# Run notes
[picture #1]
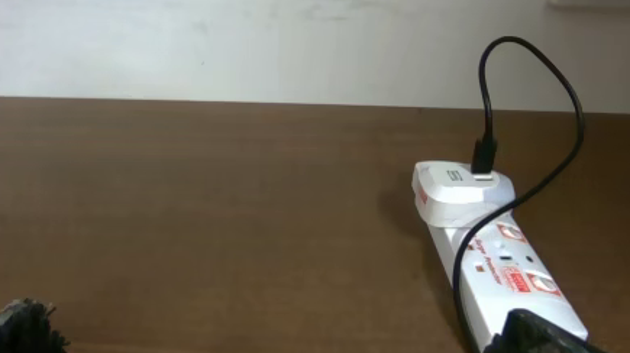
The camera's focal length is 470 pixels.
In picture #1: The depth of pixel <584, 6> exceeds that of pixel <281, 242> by 20.4 cm.
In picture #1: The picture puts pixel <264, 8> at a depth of 56.1 cm.
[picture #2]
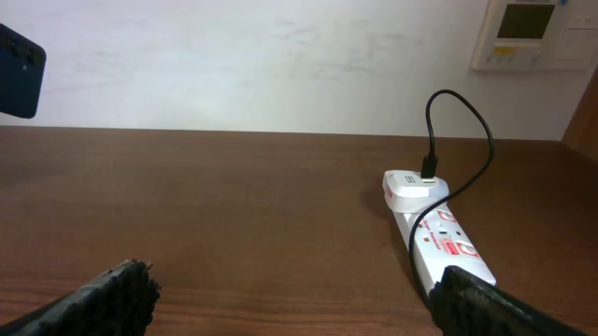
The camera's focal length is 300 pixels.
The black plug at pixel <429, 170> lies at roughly 36.1 cm from the camera.
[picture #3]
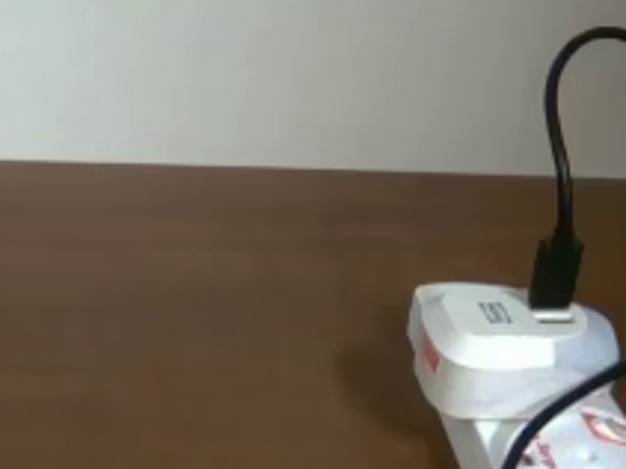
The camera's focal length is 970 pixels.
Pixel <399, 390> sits 43.2 cm from the camera.
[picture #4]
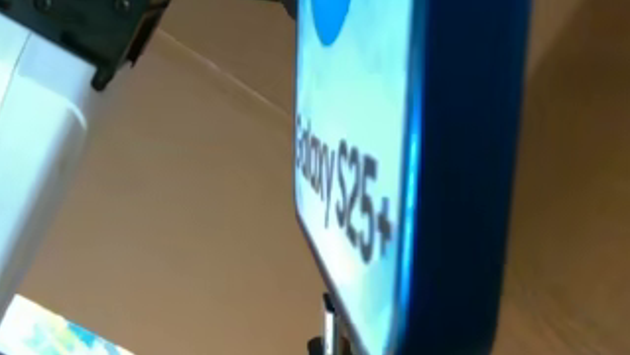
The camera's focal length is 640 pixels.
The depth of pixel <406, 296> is 4.3 cm.
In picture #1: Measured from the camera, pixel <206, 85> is 60.7 cm away.
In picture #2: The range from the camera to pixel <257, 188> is 44.6 cm.
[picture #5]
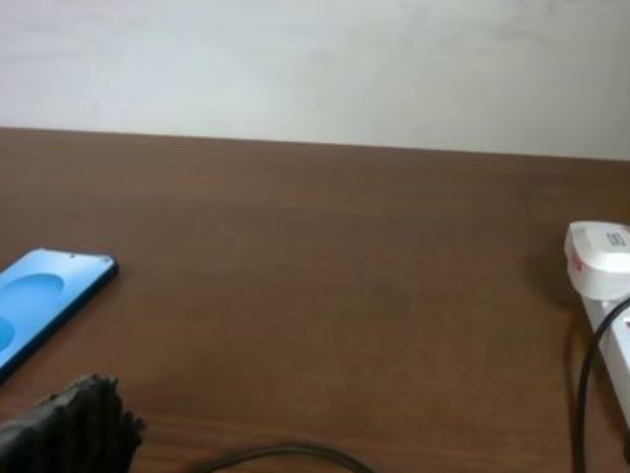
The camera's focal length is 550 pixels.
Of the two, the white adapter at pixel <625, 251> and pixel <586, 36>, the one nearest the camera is the white adapter at pixel <625, 251>.
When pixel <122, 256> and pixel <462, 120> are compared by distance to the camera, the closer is pixel <122, 256>.
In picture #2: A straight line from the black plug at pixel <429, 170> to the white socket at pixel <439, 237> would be 8.1 cm long.
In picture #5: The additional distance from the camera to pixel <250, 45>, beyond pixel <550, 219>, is 11.3 cm.
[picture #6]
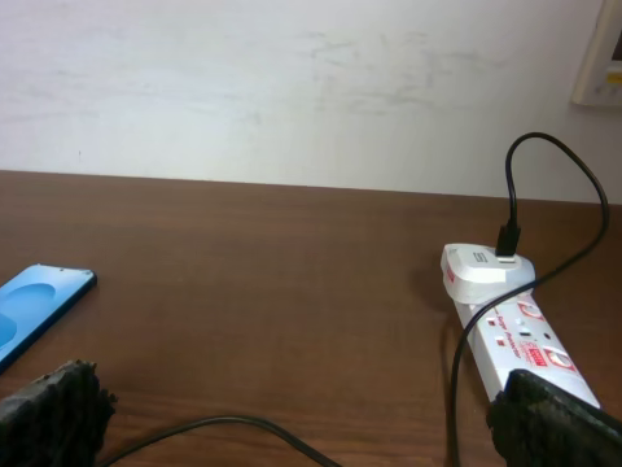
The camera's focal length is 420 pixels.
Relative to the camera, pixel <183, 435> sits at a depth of 26.7 cm.
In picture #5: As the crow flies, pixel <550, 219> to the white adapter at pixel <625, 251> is 15.6 cm.
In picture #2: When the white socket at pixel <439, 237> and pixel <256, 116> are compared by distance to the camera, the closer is the white socket at pixel <439, 237>.
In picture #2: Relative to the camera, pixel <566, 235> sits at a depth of 37.3 cm.
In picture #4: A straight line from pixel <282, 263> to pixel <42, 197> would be 62.2 cm long.
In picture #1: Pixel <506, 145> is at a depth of 56.3 cm.
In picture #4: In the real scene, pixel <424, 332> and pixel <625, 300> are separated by 50.4 cm, point to point.
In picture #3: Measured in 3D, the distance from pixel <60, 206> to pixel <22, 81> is 9.0 cm.
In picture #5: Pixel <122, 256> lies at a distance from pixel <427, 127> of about 34.6 cm.
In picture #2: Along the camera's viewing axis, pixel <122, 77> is 57.5 cm out.
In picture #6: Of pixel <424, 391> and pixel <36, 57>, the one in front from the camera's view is pixel <424, 391>.
